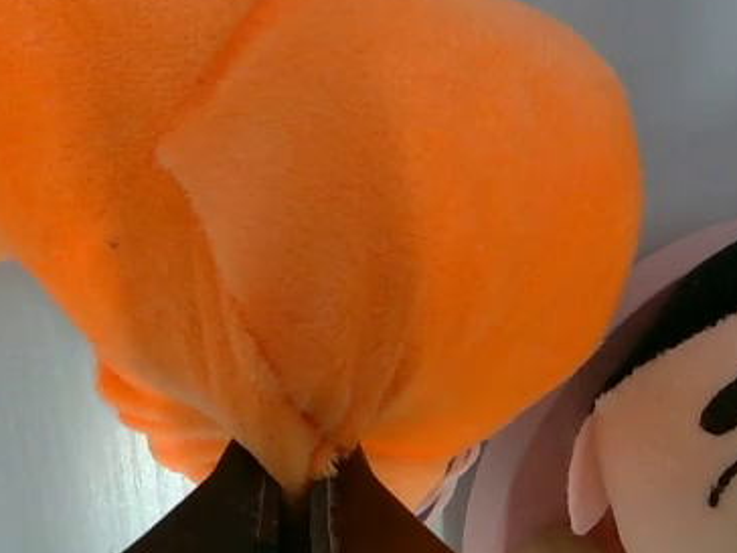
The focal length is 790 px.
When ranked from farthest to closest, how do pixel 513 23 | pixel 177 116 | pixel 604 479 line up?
1. pixel 604 479
2. pixel 513 23
3. pixel 177 116

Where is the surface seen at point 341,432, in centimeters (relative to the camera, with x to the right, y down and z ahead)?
(-0.4, 2.2, 10.9)

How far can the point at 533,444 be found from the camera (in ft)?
0.666

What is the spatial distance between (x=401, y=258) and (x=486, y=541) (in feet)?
0.431

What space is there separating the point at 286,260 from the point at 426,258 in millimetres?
19

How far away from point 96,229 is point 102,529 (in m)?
0.122

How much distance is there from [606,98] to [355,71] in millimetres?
46

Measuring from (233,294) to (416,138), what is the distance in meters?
0.031

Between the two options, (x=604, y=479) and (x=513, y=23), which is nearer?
(x=513, y=23)

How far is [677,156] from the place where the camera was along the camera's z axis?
219 mm

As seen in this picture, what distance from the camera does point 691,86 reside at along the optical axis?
0.706ft

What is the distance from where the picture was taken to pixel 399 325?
0.354ft

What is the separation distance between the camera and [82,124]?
10.1 cm

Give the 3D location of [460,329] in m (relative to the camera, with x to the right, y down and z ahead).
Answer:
(0.013, 0.008, 0.116)

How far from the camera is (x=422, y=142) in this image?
0.106m

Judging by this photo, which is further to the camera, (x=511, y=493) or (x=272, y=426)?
(x=511, y=493)

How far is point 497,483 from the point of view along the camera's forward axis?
210mm

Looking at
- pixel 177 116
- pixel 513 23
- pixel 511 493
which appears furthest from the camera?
pixel 511 493

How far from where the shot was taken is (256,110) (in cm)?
10.0

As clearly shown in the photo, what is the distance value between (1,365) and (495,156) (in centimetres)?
12.8

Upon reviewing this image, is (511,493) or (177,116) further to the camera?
(511,493)

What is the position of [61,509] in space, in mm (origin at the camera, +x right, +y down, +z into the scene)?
(-78, 59, 192)

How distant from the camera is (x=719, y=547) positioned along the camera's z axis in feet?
0.476
